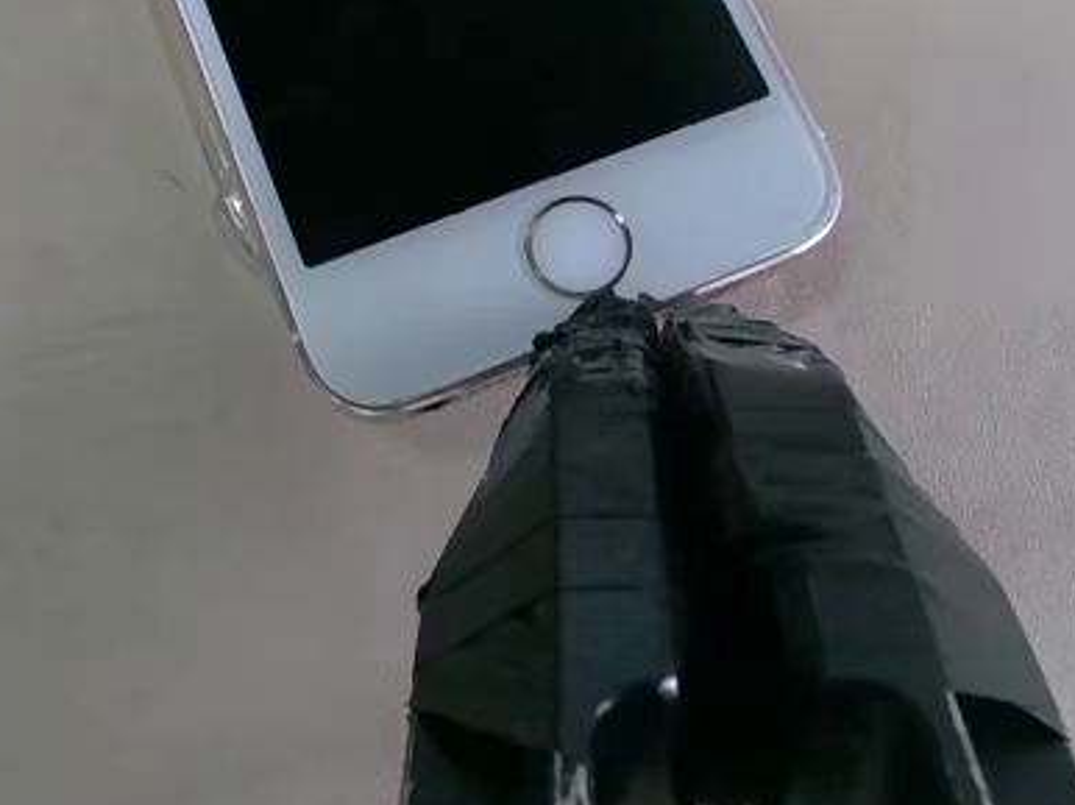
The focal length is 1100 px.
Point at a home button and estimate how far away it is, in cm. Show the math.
Position in the image: (575, 243)
Edge pixels: (524, 246), (630, 246)
Span in the image = 630 - 524 = 106 px
Real span ≈ 1.1 cm
Distance from the camera = focal length · real span / span in the image = 1100 · 1.1 / 106 = 11.4 cm
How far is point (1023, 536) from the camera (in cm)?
11.4
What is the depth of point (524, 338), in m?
0.108
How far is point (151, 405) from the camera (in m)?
0.111
